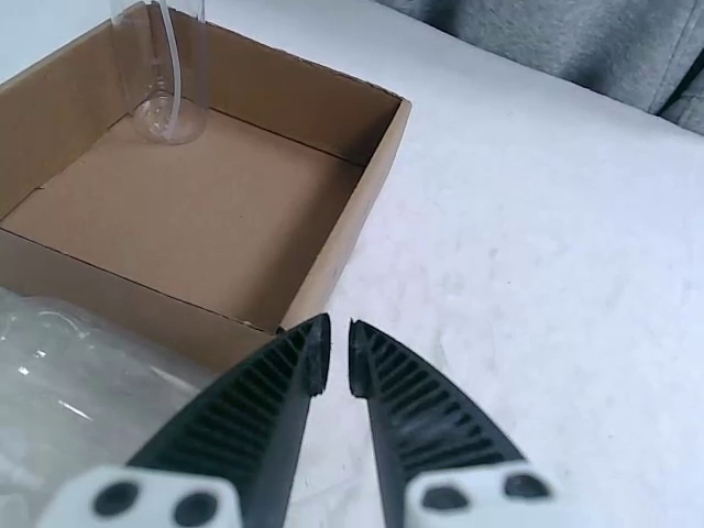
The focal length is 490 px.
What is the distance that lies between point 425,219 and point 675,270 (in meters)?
0.15

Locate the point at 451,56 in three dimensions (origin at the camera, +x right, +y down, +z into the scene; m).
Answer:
(0.074, -0.172, 0.411)

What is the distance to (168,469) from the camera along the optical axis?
0.08m

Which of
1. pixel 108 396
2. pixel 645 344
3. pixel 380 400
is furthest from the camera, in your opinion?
pixel 645 344

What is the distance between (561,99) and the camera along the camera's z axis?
396 millimetres

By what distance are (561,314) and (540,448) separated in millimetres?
75

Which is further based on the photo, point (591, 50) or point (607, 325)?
point (591, 50)

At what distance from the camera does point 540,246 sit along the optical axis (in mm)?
284

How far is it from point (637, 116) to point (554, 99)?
0.07m

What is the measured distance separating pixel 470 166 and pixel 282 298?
16.1 centimetres

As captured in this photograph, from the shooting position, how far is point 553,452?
207 mm

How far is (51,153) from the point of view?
0.786 feet

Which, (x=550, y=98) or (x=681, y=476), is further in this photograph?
(x=550, y=98)

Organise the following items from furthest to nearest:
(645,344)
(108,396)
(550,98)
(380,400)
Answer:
(550,98) → (645,344) → (108,396) → (380,400)

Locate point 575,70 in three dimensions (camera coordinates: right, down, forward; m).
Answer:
(0.178, -0.161, 0.414)

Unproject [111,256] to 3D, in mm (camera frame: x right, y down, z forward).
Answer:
(-113, -3, 226)

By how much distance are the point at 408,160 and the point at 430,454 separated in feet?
0.82

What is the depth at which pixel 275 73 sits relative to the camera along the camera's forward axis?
273 millimetres

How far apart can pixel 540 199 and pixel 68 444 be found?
27.4 centimetres

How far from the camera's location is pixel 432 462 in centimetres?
8.4

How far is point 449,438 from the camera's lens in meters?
0.09

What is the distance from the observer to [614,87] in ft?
1.34

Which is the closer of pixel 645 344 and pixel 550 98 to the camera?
pixel 645 344
